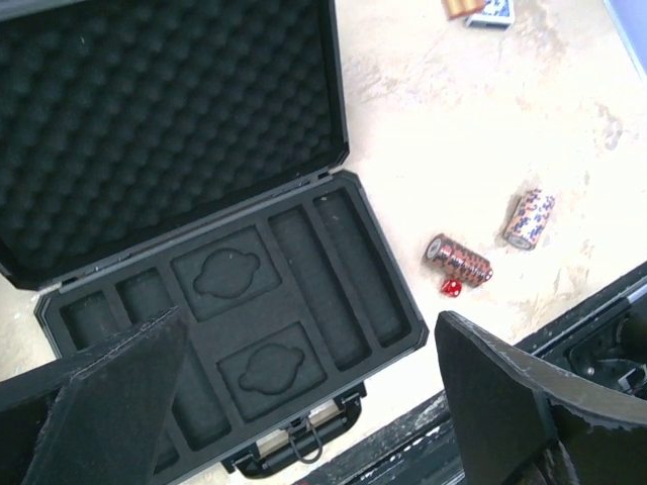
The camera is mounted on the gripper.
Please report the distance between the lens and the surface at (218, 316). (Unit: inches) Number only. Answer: 16.7
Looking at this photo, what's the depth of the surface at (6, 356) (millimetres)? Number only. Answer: 429
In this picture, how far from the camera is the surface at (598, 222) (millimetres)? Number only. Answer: 597
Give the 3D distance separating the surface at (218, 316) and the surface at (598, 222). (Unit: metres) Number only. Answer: 0.526
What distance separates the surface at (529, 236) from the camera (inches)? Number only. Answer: 20.7
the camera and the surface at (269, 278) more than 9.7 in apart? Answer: yes
